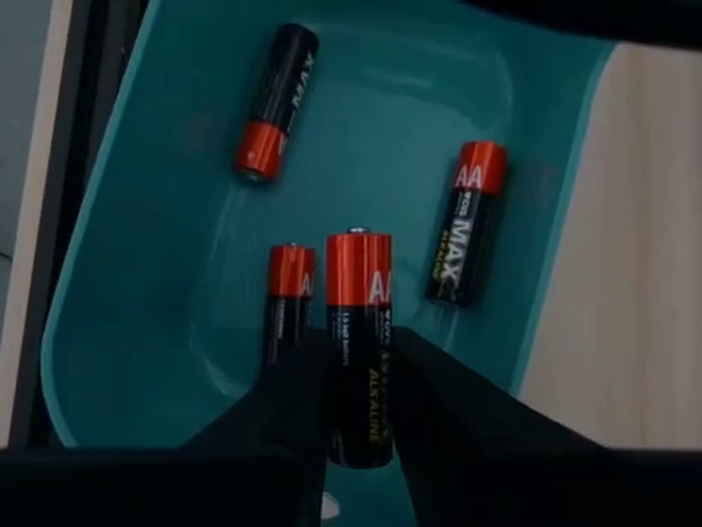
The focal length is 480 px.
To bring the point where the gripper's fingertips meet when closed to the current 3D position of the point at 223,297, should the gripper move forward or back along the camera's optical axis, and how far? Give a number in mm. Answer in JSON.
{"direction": "forward", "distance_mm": 26}

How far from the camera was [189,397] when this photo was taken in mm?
117

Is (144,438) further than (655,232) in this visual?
No

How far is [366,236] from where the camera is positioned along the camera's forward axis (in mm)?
95

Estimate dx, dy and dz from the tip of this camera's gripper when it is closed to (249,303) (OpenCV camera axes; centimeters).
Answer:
(-3.0, -0.8, 2.6)

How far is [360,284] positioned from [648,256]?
0.321 feet

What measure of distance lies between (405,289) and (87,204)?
0.087 meters

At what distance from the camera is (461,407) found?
69 mm

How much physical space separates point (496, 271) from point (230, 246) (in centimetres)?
7.5

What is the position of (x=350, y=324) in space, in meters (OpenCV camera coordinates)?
(0.000, 0.012, 0.093)

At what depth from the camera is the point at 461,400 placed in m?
0.072

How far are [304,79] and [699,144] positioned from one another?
11.7 centimetres

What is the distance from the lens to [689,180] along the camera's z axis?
0.146 metres

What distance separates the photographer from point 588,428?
13.9 centimetres

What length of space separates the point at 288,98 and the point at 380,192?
3.8cm

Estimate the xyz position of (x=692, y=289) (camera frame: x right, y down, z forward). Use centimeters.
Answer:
(9.7, 0.7, 14.3)

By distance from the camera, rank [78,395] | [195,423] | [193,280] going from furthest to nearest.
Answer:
[193,280] > [195,423] > [78,395]

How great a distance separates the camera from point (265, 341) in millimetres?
129

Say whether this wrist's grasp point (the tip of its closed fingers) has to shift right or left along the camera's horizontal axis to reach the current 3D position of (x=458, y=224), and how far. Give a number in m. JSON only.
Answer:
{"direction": "right", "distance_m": 0.028}

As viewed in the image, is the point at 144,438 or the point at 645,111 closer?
the point at 144,438

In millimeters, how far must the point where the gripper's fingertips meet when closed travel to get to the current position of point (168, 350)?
49

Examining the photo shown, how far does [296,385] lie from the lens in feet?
0.243

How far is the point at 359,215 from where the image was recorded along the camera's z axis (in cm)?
14.2

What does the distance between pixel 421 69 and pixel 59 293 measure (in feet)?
0.387

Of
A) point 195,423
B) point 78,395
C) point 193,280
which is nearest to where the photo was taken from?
point 78,395

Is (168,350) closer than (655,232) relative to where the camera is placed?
Yes

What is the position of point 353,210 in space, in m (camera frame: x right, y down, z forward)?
(0.000, -0.016, 0.142)
